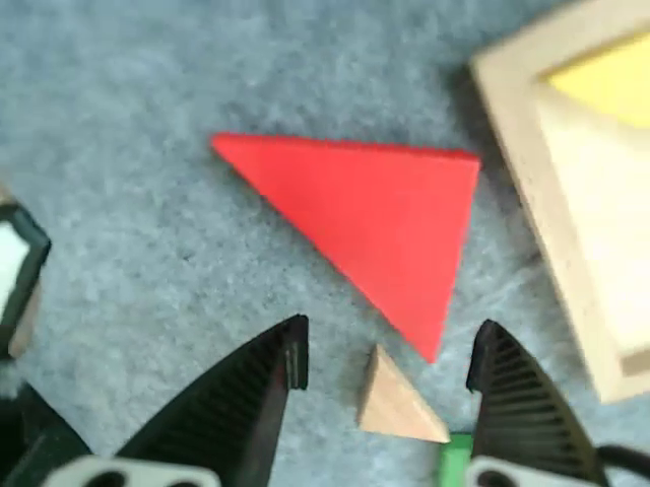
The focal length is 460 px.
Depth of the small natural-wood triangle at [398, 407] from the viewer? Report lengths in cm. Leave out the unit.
15.6
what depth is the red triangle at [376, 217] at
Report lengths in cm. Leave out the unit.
11.9
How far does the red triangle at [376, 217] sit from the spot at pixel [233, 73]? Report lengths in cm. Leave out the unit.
5.1
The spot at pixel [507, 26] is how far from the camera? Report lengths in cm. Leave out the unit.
10.7
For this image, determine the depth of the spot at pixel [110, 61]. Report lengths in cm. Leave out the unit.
11.4
